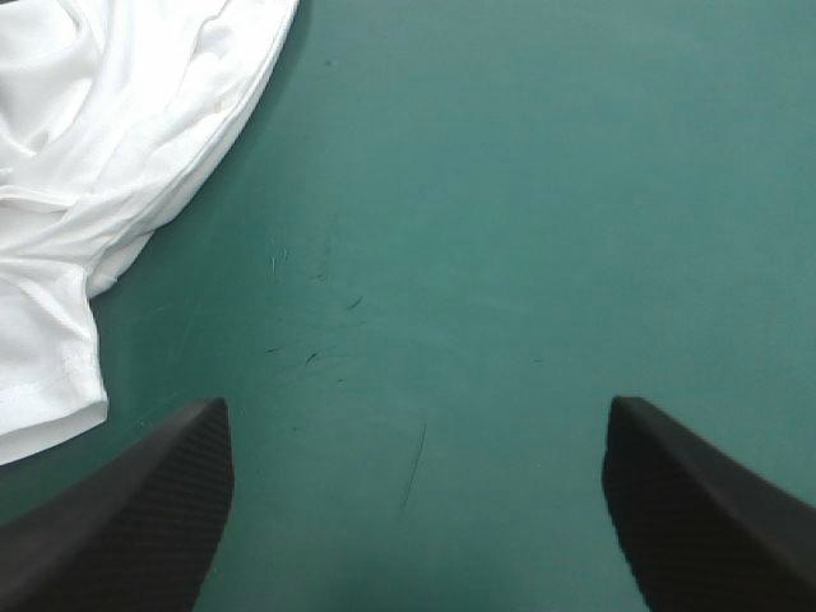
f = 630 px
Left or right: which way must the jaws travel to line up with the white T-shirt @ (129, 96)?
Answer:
left
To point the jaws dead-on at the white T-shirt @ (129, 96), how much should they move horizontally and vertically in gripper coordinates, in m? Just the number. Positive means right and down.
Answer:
(-0.155, -0.042)
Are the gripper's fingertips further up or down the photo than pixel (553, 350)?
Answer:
down
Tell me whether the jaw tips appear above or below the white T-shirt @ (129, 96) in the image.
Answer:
below
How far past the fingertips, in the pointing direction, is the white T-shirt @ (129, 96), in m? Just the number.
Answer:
0.258
